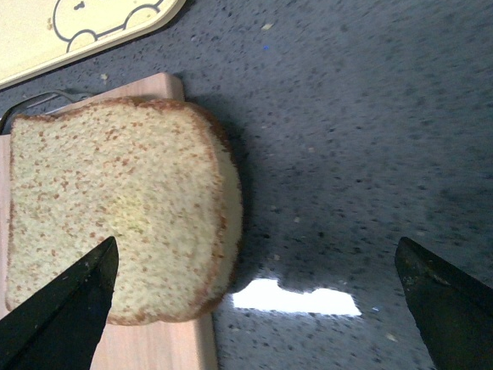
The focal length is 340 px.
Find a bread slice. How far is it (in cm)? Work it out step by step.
Location: (135, 170)
Endpoints: (121, 323), (129, 98)
Size in pixels = sqrt((129 - 121)^2 + (323 - 98)^2) = 225 px
Real size: about 10.3 cm
Depth = focal length * real size / size in pixels = 340 * 10.3 / 225 = 15.6 cm
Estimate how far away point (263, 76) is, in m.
0.165
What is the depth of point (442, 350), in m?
0.083
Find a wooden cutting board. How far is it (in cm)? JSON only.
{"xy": [154, 346], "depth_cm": 16.3}
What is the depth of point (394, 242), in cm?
13.4
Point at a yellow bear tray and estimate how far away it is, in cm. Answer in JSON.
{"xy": [28, 18], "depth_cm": 25.1}
